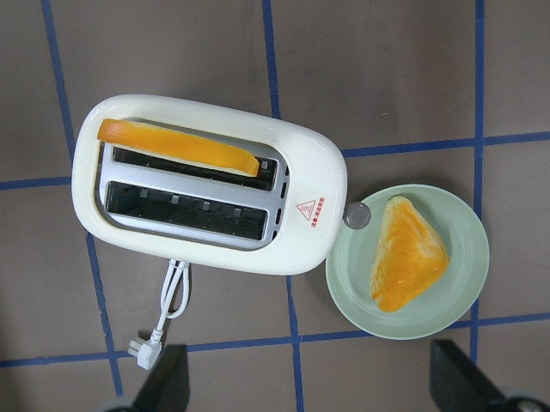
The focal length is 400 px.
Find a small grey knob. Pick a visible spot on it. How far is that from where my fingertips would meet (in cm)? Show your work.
Where the fingertips would meet: pixel (306, 349), depth ≈ 16.0 cm
Small grey knob: pixel (356, 212), depth ≈ 34.4 cm
Ahead = object depth − fingertip depth = 34.4 − 16.0 = 18.4 cm
Right of the fingertips ≈ 5.7 cm
Down from the fingertips ≈ -5.2 cm
Straight-line distance = √(ahead² + right² + down²) = √(18.4² + 5.7² + (-5.2)²) = 20.0 cm
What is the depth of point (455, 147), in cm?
47.9
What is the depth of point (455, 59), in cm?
45.7
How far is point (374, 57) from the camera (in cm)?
45.6
